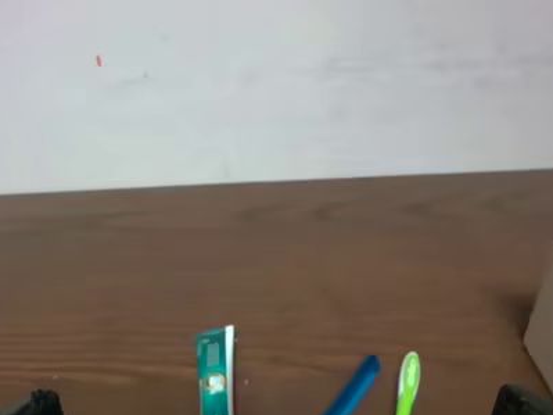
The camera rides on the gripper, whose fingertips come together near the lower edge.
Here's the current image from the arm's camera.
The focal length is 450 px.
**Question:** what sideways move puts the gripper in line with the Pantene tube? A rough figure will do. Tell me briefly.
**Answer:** Close to 38 millimetres to the left.

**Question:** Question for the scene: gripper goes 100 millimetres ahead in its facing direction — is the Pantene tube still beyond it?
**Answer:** yes

